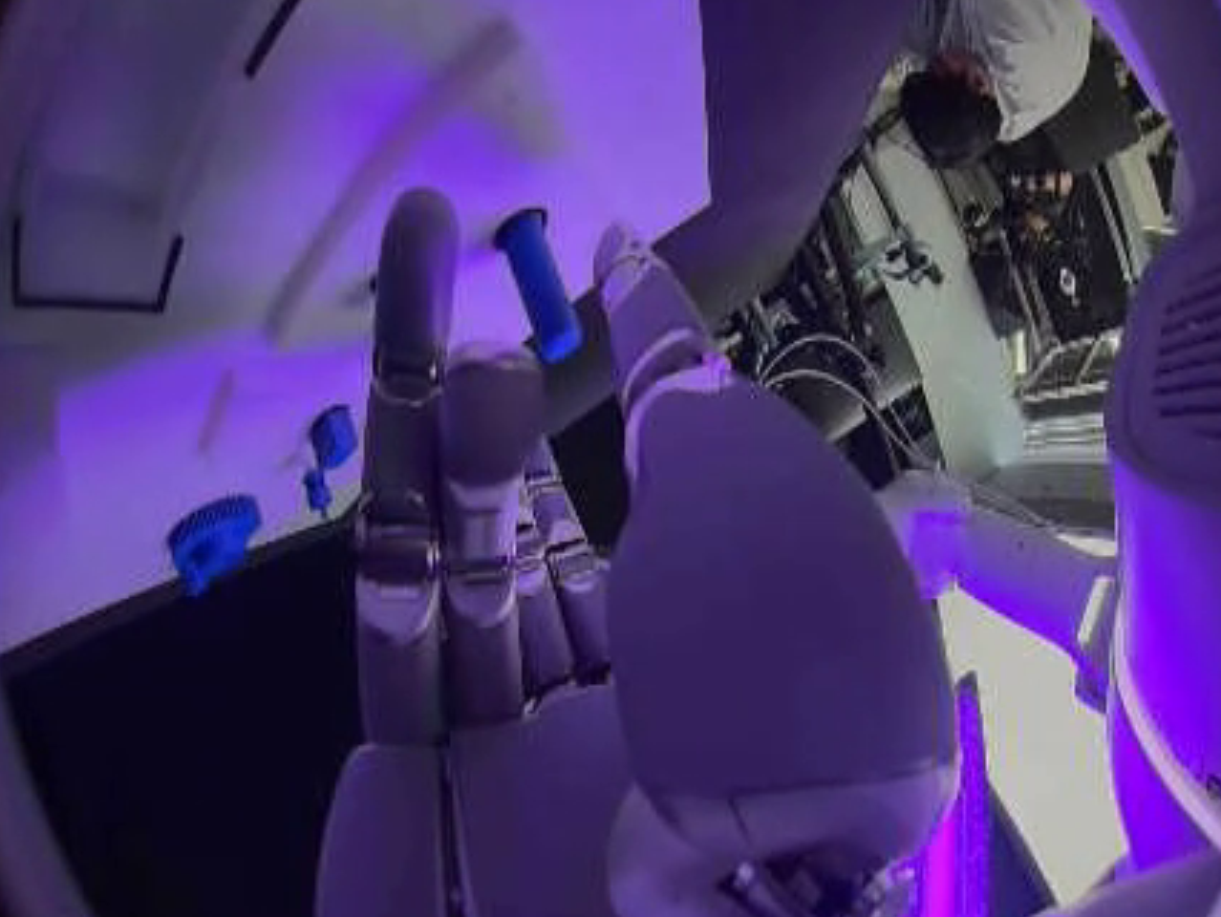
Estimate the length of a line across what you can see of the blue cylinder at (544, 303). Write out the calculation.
Physical size ~ 4.8 cm
Endpoints: (516, 212), (561, 357)
Size in the image = sqrt((561 - 516)**2 + (357 - 212)**2) = 152 px
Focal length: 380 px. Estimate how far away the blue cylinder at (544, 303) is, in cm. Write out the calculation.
Distance = focal length * physical size / size in the image = 380 * 4.8 / 152 = 12.0 cm
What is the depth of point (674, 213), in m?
0.20
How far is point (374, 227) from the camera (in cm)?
8.7
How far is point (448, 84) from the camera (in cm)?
6.9
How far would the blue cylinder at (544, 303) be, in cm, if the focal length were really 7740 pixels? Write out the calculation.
Distance = focal length * physical size / size in the image = 7740 * 4.8 / 152 = 244.4 cm
